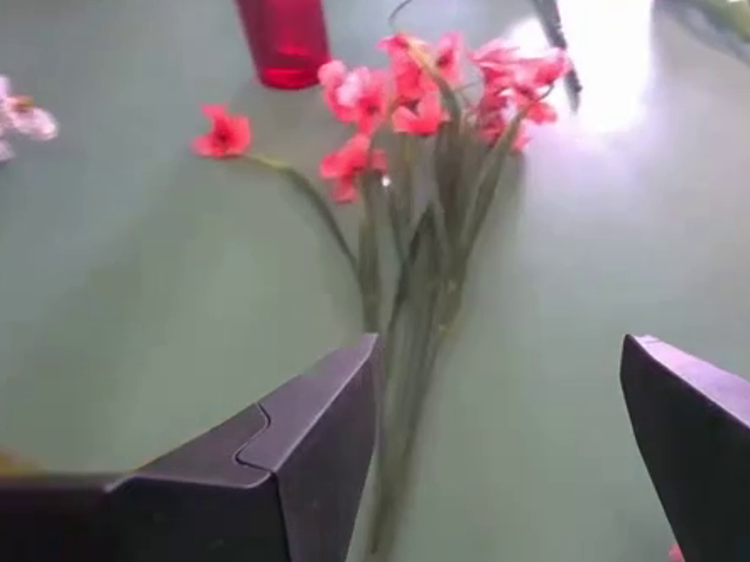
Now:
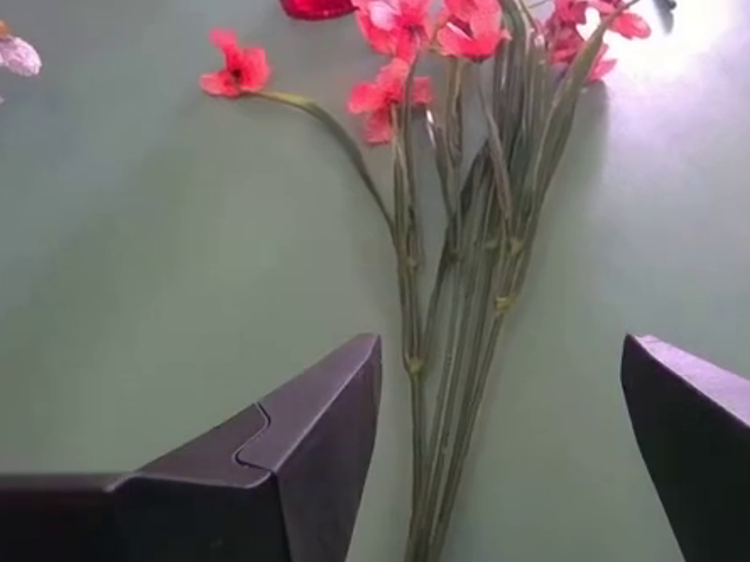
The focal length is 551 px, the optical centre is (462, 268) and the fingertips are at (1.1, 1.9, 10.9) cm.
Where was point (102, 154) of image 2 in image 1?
[112, 207]
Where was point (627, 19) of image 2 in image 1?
[540, 108]
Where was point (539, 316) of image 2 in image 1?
[474, 341]
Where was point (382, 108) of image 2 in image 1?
[348, 174]
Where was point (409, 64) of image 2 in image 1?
[370, 139]
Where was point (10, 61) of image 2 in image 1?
[32, 129]
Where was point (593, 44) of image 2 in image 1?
[513, 127]
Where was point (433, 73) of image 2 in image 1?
[388, 146]
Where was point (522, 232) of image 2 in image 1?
[456, 275]
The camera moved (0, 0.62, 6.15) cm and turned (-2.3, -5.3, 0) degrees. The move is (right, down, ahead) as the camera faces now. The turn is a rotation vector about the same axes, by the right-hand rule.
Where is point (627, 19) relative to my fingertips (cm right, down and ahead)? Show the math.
Match in image 1: (540, 108)
Lens distortion: small
Without the rotation = (540, 108) rotated by (2.3, 5.3, 0) degrees = (594, 81)
Disparity in y = 81 - 19 = 62 px
Pixels from centre = 81 - 268 = -187 px
Depth = (focal length * move down - pixels from centre * move ahead) / disparity = (551 * 0.62 - (-187) * 6.15) / 62 = (341.62 - (-1150.05)) / 62 = 1491.67 / 62 = 24.1 cm
Right of the camera: about 7.2 cm
Down from the camera: about -11.0 cm
From the fingertips = (right, down, depth) - fingertips = (7.2, -11.0, 24.1) - (1.1, 1.9, 10.9) = (6.1, -12.9, 13.2) cm
Between the fingers? no
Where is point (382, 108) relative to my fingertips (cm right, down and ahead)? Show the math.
Match in image 1: (348, 174)
Lens distortion: small
Without the rotation = (348, 174) rotated by (2.3, 5.3, 0) degrees = (400, 153)
Disparity in y = 153 - 108 = 45 px
Pixels from centre = 153 - 268 = -115 px
Depth = (focal length * move down - pixels from centre * move ahead) / disparity = (551 * 0.62 - (-115) * 6.15) / 45 = (341.62 - (-707.25)) / 45 = 1048.87 / 45 = 23.3 cm
Right of the camera = (x - centre x) * depth / focal length = (382 - 462) * 23.3 / 551 = -3.4 cm
Down from the camera = (y - centre y) * depth / focal length = (108 - 268) * 23.3 / 551 = -6.8 cm
From the fingertips = (right, down, depth) - fingertips = (-3.4, -6.8, 23.3) - (1.1, 1.9, 10.9) = (-4.5, -8.7, 12.4) cm
Between the fingers? no
